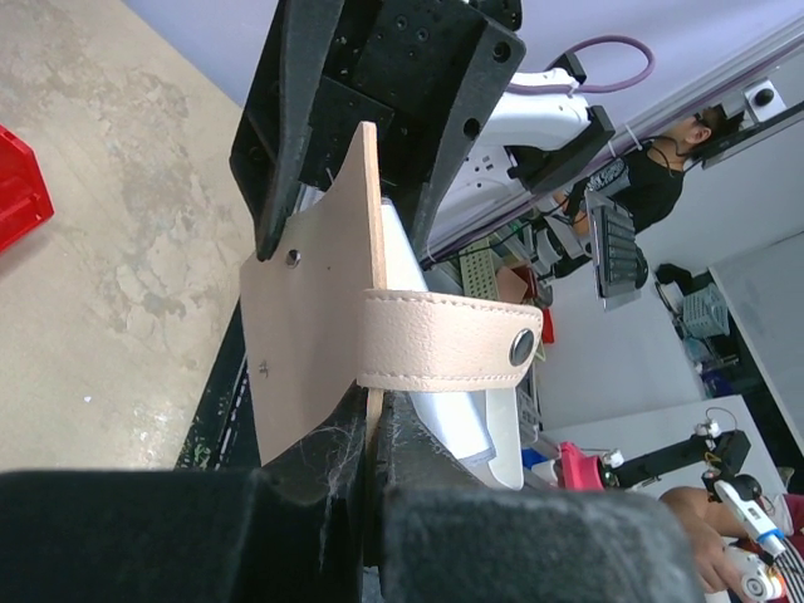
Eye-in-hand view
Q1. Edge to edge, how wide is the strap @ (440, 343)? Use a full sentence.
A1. The real width of the strap @ (440, 343) is roughly 2 centimetres.

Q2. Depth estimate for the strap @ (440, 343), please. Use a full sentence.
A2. The distance between the lens and the strap @ (440, 343) is 10 centimetres.

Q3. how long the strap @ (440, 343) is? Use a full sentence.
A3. Lengthwise, the strap @ (440, 343) comes in at around 4 centimetres.

